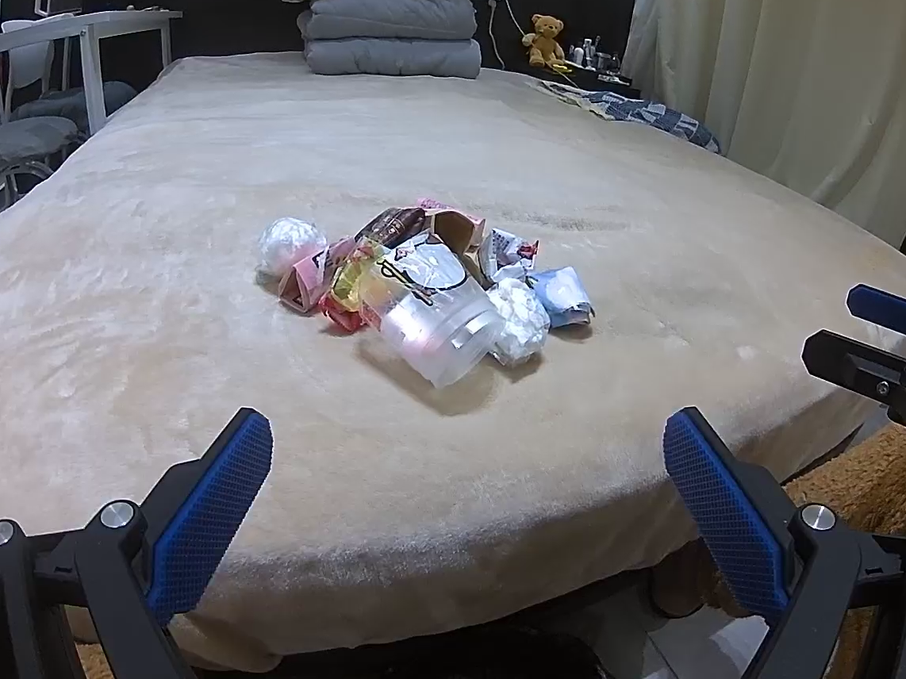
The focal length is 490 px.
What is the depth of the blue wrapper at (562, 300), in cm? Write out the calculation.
Physical size ~ 4.6 cm
Endpoints: (549, 271), (574, 324)
Size in pixels = sqrt((574 - 549)**2 + (324 - 271)**2) = 59 px
Depth = focal length * physical size / size in pixels = 490 * 4.6 / 59 = 38.2 cm
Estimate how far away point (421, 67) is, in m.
1.539
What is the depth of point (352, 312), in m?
0.317
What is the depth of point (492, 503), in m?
0.241
